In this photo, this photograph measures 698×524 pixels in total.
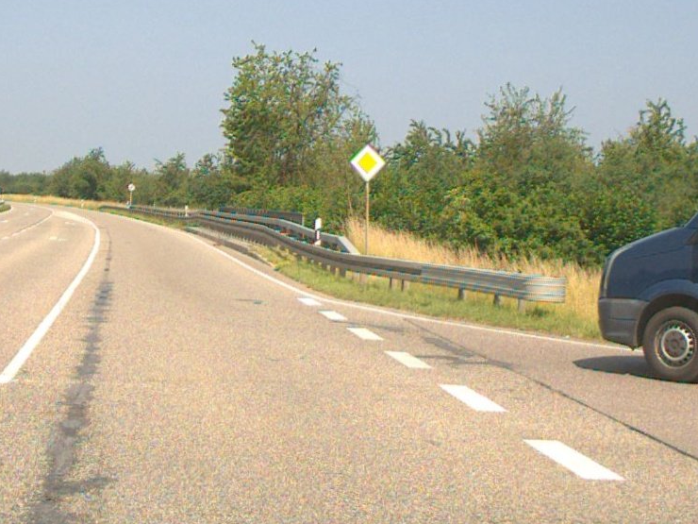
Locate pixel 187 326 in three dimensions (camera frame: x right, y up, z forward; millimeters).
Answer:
(-1779, -671, 16690)

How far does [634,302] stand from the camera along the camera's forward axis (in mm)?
15030

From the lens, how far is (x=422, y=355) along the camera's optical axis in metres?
14.5

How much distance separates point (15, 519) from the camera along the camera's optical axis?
692cm

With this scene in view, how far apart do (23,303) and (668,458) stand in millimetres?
11435

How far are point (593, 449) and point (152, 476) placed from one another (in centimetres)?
294

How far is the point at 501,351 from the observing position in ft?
50.2

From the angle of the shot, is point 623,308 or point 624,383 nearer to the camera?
point 624,383

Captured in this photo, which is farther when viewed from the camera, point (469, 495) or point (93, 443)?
point (93, 443)

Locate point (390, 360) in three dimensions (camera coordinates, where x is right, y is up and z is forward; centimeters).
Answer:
(37, -85, 1395)

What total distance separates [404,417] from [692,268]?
5.18 meters

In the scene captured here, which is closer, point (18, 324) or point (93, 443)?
point (93, 443)

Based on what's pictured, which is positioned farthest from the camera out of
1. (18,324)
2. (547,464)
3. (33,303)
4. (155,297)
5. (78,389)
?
(155,297)

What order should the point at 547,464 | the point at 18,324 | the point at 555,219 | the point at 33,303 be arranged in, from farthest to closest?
the point at 555,219, the point at 33,303, the point at 18,324, the point at 547,464

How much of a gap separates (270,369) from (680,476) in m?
4.87

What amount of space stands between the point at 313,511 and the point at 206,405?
11.2ft

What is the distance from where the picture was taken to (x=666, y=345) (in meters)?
14.8

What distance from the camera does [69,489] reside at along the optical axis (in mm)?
7601

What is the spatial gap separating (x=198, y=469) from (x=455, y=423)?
8.68 ft

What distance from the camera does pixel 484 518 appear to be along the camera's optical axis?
24.1ft

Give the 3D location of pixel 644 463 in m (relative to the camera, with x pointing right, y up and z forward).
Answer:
(1.71, -1.11, 9.16)

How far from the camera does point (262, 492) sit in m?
7.64

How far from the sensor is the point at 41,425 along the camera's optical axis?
31.0ft
